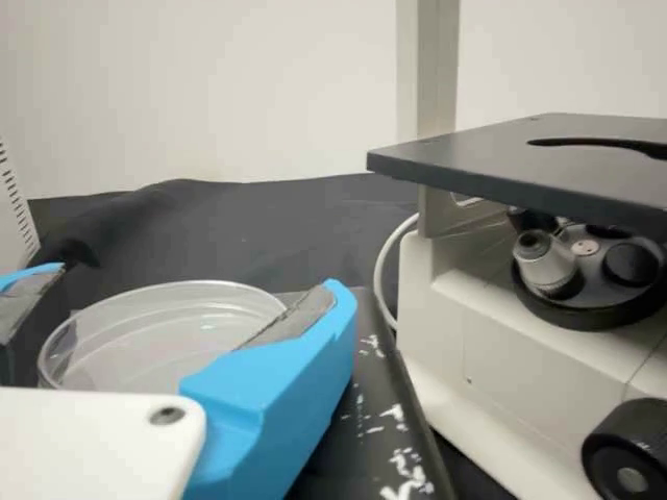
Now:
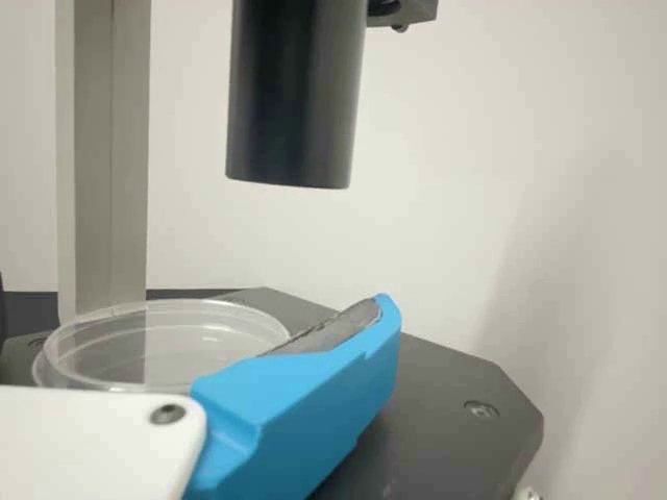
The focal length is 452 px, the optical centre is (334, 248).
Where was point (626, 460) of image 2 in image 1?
out of view
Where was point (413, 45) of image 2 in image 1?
out of view
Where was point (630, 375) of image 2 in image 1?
out of view
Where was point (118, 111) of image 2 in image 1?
[449, 30]
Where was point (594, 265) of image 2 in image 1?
out of view
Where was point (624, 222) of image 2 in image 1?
out of view
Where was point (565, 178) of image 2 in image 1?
out of view
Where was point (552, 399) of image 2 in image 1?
out of view
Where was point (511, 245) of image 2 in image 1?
out of view
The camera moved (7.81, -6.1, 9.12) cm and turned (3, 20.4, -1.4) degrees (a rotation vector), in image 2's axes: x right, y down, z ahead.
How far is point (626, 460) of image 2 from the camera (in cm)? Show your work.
In image 1: out of view, so can't triangulate
Estimated depth ≈ 33.6 cm
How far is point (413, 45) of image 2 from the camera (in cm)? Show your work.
In image 1: out of view, so can't triangulate
Estimated depth ≈ 40.3 cm
